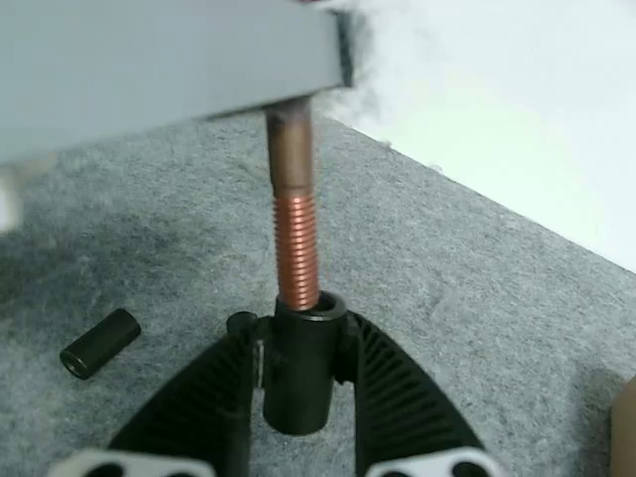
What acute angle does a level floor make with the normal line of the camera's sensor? about 37 degrees
